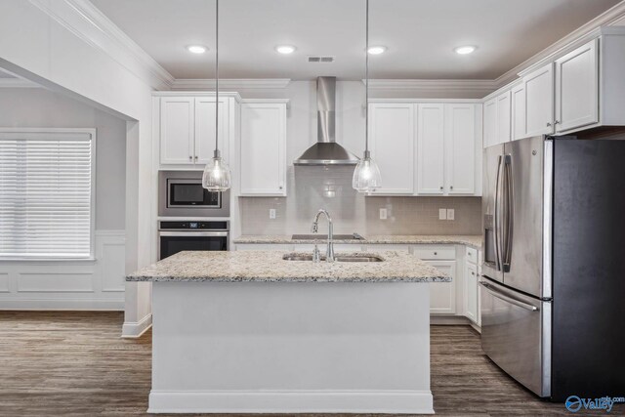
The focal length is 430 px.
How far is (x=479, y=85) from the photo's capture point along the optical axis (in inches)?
199

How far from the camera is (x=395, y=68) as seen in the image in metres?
4.59

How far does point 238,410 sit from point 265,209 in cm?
273

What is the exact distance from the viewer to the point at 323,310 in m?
2.66

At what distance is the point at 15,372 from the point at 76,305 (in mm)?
1895

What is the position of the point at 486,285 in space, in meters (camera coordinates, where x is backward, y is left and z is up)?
(-3.45, -1.42, -0.63)

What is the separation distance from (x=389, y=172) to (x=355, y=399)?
2.71 metres

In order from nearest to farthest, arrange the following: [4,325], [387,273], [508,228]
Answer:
[387,273], [508,228], [4,325]

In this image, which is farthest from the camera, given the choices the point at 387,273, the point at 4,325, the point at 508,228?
the point at 4,325

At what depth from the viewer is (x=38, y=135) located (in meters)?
5.01

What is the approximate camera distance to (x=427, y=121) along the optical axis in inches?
186

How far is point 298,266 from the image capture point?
8.75 ft

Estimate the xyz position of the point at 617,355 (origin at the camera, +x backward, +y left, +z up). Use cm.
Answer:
(-276, -198, -96)

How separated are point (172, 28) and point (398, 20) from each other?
1.87 m

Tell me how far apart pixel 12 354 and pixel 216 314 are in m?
2.34

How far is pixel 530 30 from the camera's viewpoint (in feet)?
11.7

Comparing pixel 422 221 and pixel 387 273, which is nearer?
pixel 387 273

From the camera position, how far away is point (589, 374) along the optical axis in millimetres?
2773

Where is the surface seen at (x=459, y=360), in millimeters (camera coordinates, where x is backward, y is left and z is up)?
(-3543, -1224, -1269)

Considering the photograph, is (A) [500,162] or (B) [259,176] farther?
(B) [259,176]

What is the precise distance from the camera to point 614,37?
2.78m

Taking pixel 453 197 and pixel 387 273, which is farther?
pixel 453 197

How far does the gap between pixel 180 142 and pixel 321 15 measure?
204cm
